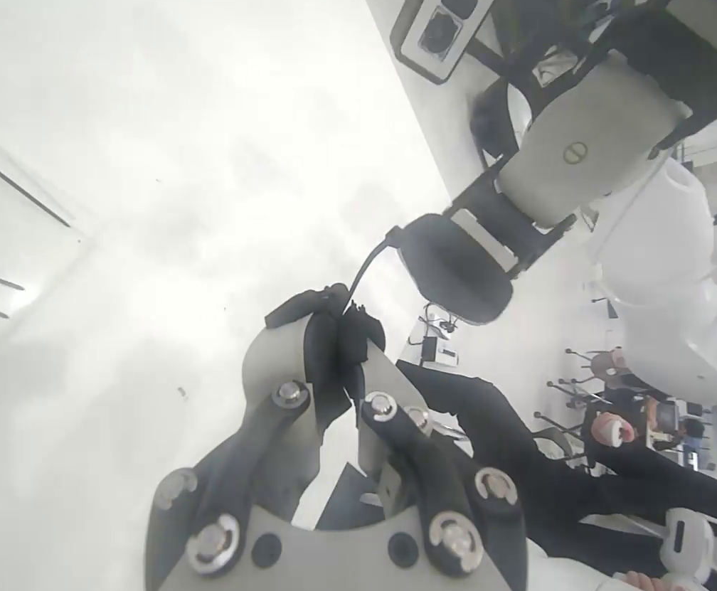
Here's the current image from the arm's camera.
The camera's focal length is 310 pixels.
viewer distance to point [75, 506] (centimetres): 18.8
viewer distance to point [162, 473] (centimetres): 22.5
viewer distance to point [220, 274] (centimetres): 27.8
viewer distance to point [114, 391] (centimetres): 21.2
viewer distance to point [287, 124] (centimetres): 35.1
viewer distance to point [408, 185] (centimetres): 50.8
